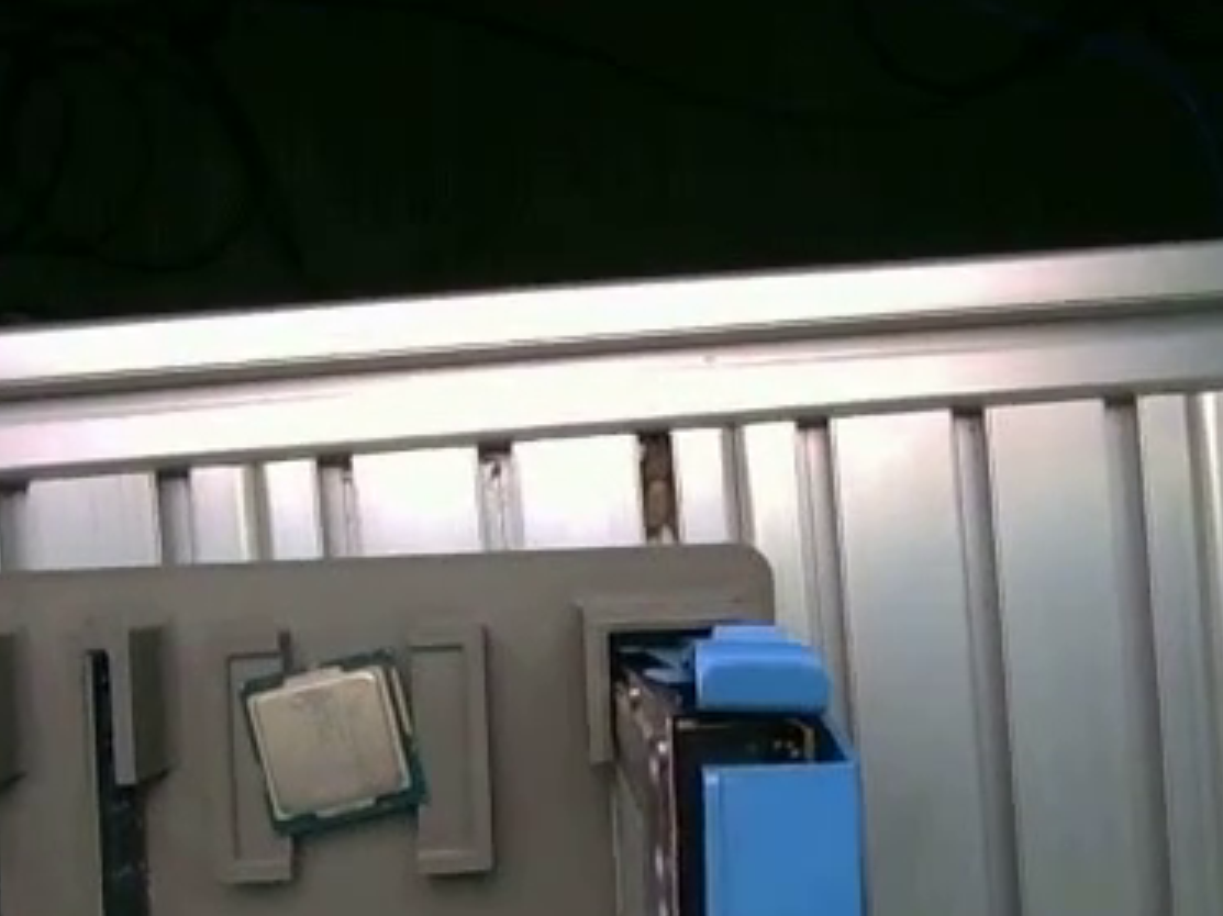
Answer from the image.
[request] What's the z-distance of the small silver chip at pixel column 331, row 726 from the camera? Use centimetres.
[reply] It's 30.2 cm away.
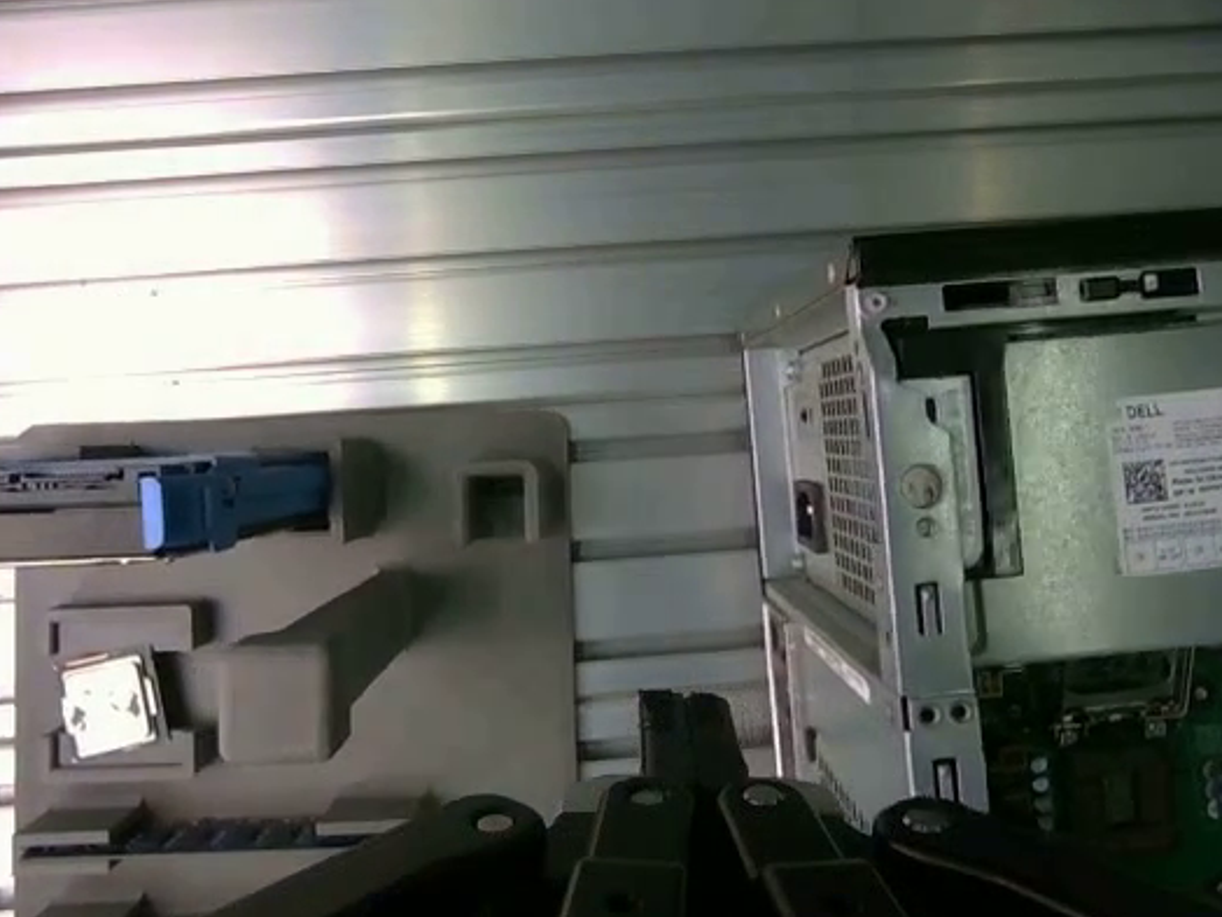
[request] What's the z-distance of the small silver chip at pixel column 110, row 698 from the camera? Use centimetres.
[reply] It's 34.3 cm away.
